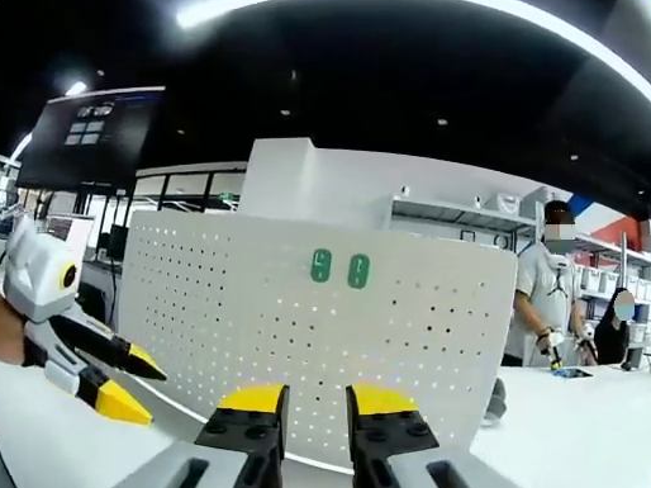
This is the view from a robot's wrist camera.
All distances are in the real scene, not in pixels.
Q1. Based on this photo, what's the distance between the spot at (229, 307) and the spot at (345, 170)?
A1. Roughly 285.4 centimeters.

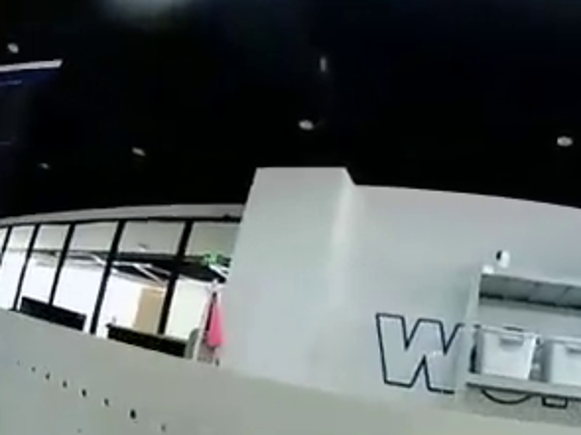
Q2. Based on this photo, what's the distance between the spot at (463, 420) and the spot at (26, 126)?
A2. Roughly 441.4 centimeters.

